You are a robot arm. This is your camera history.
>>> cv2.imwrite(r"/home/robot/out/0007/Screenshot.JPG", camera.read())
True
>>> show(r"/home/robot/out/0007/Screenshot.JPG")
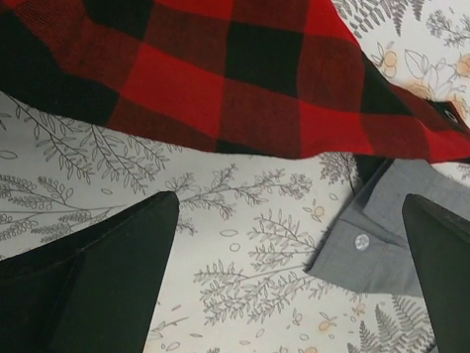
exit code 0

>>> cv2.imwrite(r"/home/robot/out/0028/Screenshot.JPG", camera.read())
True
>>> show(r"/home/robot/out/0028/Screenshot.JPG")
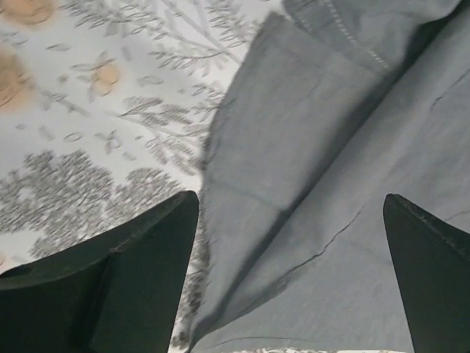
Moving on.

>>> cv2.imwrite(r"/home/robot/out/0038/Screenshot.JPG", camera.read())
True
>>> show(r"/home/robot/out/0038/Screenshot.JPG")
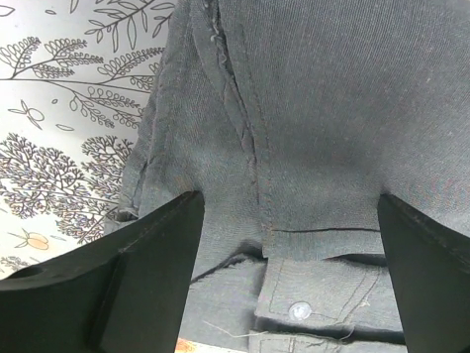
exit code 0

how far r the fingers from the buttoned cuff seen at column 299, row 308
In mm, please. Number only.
76
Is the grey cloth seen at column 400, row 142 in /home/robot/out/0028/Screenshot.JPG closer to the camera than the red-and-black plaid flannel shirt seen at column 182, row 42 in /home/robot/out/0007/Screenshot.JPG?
No.
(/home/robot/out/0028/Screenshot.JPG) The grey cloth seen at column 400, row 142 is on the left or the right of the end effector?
right
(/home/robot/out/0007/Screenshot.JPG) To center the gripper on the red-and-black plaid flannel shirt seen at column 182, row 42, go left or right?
left
